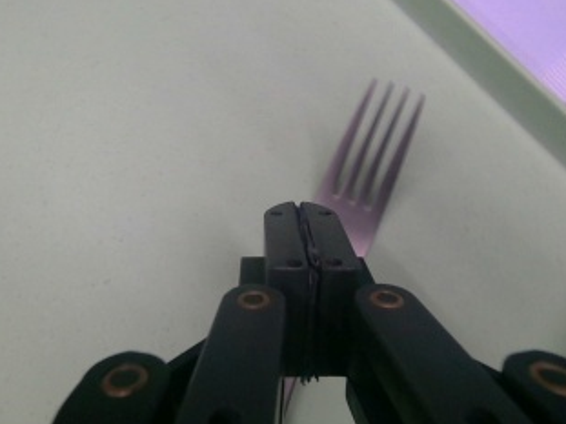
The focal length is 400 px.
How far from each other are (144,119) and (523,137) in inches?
5.65

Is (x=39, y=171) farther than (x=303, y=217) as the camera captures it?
Yes

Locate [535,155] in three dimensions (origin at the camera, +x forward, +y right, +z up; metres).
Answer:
(0.150, 0.093, 0.021)

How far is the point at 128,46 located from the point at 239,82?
0.161 feet

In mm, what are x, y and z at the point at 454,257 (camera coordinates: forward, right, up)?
(142, 60, -16)

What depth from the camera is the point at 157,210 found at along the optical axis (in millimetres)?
144

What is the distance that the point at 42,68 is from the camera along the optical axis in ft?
0.509

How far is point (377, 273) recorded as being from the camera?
0.141 meters

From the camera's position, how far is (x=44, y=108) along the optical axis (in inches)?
5.97

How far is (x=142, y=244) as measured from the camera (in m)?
0.141

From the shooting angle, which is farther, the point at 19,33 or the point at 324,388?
the point at 19,33

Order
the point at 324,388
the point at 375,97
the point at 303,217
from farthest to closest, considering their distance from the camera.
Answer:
1. the point at 375,97
2. the point at 324,388
3. the point at 303,217

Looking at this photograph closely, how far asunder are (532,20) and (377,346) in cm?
16.4

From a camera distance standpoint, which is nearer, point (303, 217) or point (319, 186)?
point (303, 217)

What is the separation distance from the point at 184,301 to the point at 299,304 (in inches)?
2.80

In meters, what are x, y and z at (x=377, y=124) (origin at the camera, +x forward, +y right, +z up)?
(0.152, 0.036, 0.033)

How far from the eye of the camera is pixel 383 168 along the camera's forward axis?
0.485ft

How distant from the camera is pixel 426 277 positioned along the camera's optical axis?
0.141 m

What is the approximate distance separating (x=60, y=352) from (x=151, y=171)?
0.071 metres

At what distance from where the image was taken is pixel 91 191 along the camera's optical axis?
0.145m

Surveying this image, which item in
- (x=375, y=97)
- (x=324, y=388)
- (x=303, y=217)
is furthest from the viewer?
(x=375, y=97)

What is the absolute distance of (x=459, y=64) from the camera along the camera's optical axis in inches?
6.12

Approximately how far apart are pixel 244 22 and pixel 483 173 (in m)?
0.110
